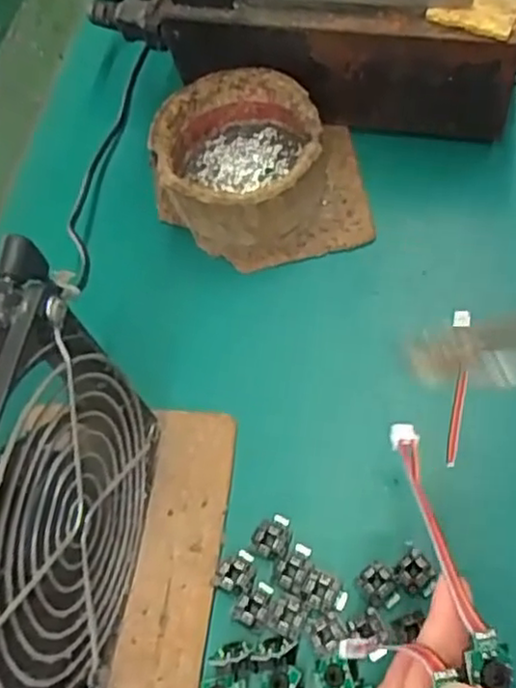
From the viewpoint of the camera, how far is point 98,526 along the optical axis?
0.840 feet

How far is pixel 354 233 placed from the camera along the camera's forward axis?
34.9 centimetres

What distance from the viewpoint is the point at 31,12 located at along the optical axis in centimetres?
45.9

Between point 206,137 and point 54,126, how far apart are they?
3.48 inches

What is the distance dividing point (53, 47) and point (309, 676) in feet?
1.294

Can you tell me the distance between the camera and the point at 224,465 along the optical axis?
307 mm

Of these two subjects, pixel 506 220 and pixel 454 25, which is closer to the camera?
pixel 454 25

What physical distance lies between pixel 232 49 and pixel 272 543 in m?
0.245

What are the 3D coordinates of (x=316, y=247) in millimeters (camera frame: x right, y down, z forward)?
(34, -50, 349)

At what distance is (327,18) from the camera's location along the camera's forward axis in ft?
1.069

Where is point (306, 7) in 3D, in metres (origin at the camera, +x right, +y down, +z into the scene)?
(0.027, -0.164, 0.330)

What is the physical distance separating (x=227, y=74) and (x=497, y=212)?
19.0 cm

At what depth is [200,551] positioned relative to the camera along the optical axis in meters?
0.292

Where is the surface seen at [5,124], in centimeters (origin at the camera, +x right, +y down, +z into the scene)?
(-14.0, -12.7, 42.3)

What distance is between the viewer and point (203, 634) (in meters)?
0.275

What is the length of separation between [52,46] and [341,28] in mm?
211

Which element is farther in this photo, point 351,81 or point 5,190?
point 5,190

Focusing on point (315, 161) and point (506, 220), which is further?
point (506, 220)

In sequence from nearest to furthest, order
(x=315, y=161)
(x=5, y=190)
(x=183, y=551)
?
(x=183, y=551) < (x=315, y=161) < (x=5, y=190)

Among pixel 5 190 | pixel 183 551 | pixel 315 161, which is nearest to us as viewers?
pixel 183 551

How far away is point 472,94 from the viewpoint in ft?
1.093

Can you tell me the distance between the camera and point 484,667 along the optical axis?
0.160m

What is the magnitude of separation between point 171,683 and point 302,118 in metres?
0.263
